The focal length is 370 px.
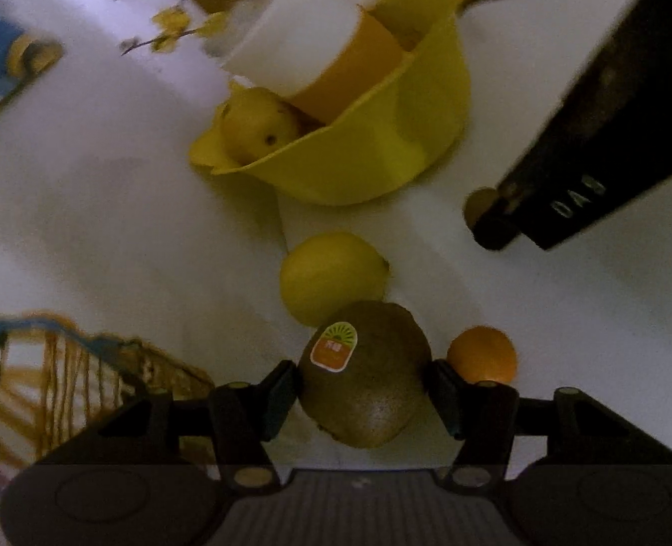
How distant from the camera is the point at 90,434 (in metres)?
0.07

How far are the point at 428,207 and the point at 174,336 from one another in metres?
0.17

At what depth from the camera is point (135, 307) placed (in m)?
0.14

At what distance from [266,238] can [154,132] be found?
116 mm

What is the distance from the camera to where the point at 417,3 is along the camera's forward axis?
22.4cm

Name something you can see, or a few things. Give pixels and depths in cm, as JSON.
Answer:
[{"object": "large kiwi", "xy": [367, 376], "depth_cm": 13.5}, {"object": "table", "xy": [584, 331], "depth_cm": 14.5}, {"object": "lemon", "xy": [332, 276], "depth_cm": 19.7}]

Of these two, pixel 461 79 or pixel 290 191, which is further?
pixel 290 191

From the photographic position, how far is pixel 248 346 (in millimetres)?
189

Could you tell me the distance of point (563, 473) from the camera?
0.05 metres

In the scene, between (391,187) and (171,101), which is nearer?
(391,187)

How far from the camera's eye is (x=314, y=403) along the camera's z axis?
0.463ft

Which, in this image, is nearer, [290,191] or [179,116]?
[290,191]

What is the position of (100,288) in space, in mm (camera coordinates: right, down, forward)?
(-96, 6, 129)

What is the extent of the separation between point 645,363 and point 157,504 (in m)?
0.18

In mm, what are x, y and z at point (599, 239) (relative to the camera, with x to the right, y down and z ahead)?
(134, -18, 156)

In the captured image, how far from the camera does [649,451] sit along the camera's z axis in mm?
50

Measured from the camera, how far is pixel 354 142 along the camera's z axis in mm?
180

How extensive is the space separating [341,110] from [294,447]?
0.19m
